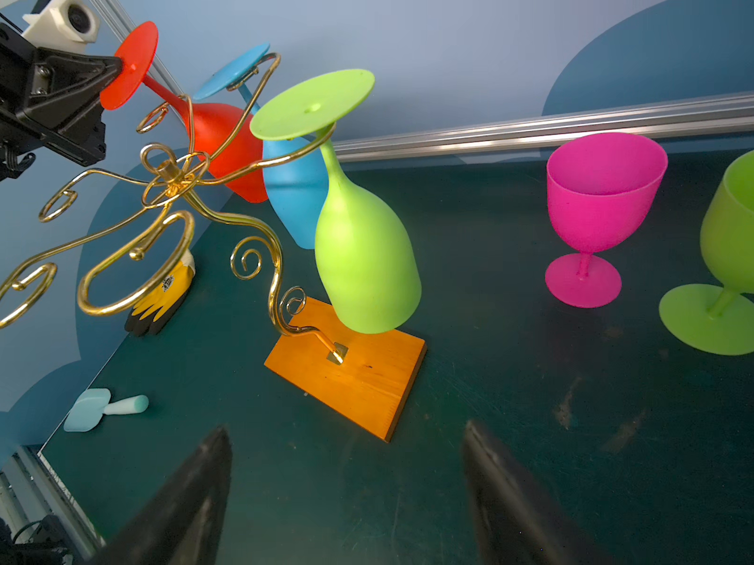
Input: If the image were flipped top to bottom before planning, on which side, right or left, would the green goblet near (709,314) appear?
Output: Right
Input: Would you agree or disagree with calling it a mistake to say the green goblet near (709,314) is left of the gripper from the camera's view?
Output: Agree
